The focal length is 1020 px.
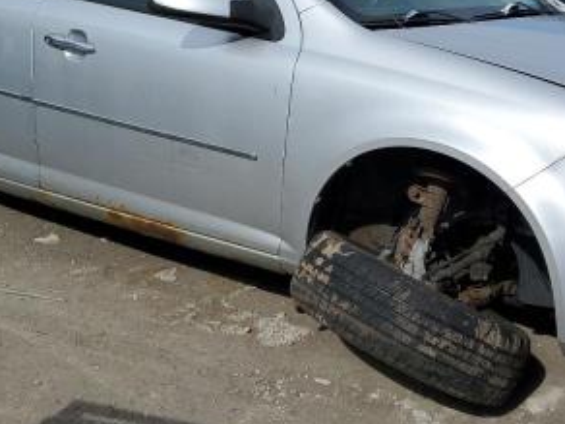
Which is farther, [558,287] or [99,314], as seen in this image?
[99,314]

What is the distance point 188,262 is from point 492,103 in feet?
5.49

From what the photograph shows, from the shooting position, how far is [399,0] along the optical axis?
3490 millimetres

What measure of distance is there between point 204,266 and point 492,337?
149 cm

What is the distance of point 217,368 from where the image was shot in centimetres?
333

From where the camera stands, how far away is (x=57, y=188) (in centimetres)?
397

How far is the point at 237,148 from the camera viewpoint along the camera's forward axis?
3352 millimetres

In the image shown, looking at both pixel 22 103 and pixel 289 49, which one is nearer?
pixel 289 49

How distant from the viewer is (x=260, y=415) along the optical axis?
3.07 metres

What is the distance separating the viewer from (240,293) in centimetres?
388

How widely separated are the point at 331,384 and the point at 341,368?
0.11 m

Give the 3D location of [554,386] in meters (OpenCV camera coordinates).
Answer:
(0.86, 0.55, 3.26)

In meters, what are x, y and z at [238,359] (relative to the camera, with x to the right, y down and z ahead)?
(-0.14, 0.48, 3.39)

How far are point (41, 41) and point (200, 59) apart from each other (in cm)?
77

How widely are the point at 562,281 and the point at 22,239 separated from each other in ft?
8.04

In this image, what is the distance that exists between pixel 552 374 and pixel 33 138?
209 cm

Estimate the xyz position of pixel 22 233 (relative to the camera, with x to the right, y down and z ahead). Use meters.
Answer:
(-1.11, 0.09, 4.45)

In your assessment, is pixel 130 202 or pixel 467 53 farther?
pixel 130 202

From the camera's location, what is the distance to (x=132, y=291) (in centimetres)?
389

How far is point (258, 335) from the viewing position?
3.56 m

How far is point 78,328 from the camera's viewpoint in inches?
142
